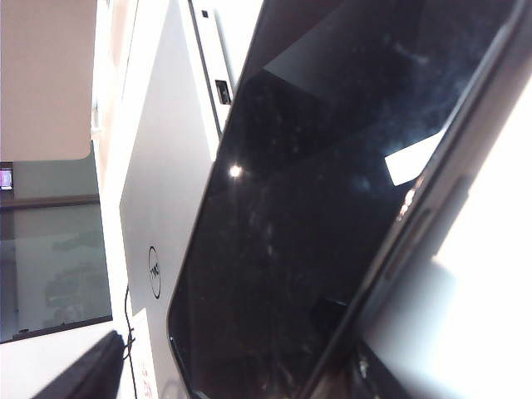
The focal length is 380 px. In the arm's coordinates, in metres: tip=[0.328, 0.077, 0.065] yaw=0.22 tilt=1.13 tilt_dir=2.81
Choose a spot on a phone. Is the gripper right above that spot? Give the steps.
Phone: at (359, 91)
Going straight down, the gripper lands at: (295, 332)
Gap right in the picture ~ 0.018 m
Gap up in the picture ~ 0.063 m
Picture right, in the arm's axes = (cos(yaw), sin(yaw)) = (cos(0.22), sin(0.22)) = (0.976, 0.218)
Picture up, in the arm's axes = (-sin(yaw), cos(yaw)) = (-0.218, 0.976)
Move = gap right * picture right + gap up * picture up = 0.018 * (0.976, 0.218) + 0.063 * (-0.218, 0.976) = (0.004, 0.065) m
Goal = tip + move = (0.328, 0.077) + (0.004, 0.065) = (0.332, 0.142) m
Length of the move = sqrt(0.004**2 + 0.065**2) = 0.065 m
Lined up (within 0.02 m)? 0.065 >= 0.02, so no
